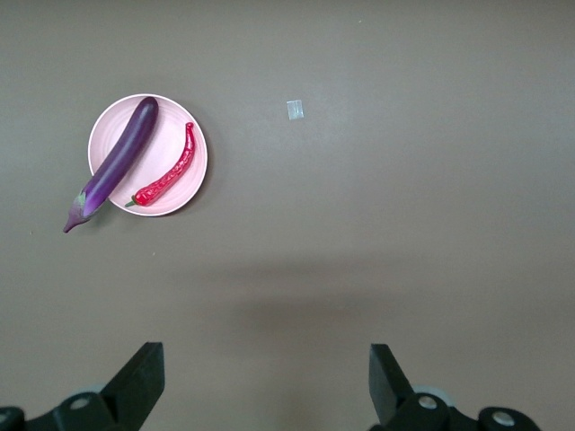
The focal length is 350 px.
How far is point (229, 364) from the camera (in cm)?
63.3
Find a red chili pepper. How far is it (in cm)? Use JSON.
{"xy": [148, 193], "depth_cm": 57.9}
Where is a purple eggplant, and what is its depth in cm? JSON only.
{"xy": [137, 134], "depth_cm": 55.2}
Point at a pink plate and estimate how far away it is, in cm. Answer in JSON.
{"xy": [164, 148], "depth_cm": 58.7}
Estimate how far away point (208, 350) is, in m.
0.631
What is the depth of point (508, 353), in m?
0.617
